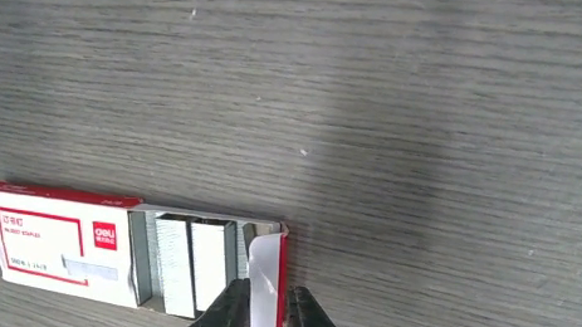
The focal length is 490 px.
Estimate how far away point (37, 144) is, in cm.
18.6
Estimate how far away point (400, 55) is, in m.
0.130
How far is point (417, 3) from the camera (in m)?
0.125
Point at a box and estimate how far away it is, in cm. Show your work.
Location: (121, 250)
Edges: (124, 306), (143, 200)
Apparent size = √((143 − 124)² + (306 − 200)²) = 108 px
Physical size ≈ 4.0 cm
Distance = focal length × physical size / apparent size = 490 × 4.0 / 108 = 18.1 cm
